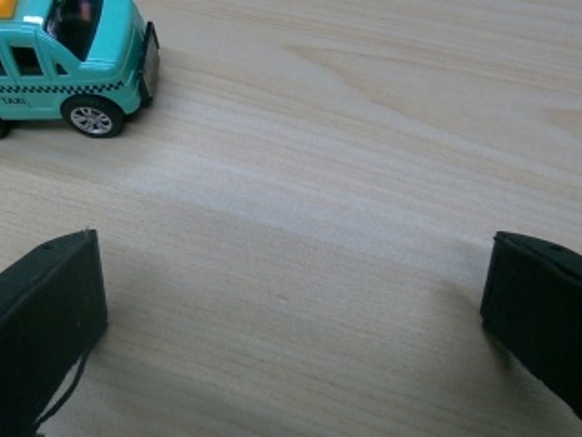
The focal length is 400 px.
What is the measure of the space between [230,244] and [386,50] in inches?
3.65

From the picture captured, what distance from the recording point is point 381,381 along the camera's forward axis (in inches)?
3.71

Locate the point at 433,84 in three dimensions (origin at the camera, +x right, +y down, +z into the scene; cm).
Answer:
(4.8, -4.6, 13.9)

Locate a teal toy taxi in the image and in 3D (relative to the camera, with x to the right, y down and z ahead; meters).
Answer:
(37, 60), at (-0.068, -0.042, 0.099)

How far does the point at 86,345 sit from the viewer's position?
0.072 metres

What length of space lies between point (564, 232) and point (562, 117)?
4.3cm

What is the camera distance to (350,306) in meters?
0.102

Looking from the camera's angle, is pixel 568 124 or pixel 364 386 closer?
pixel 364 386

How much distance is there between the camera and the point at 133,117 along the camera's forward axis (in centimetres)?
12.4

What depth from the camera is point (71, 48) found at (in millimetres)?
100

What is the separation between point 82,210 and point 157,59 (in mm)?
56

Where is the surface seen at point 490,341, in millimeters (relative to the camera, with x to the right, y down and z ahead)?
(48, 30, 101)

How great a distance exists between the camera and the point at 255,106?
129 mm

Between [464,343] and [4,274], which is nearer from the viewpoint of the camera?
[4,274]

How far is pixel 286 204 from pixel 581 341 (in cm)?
7.1

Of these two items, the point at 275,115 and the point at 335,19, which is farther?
the point at 335,19

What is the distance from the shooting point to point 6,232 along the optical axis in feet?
0.339

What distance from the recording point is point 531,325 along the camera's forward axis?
7.9 centimetres
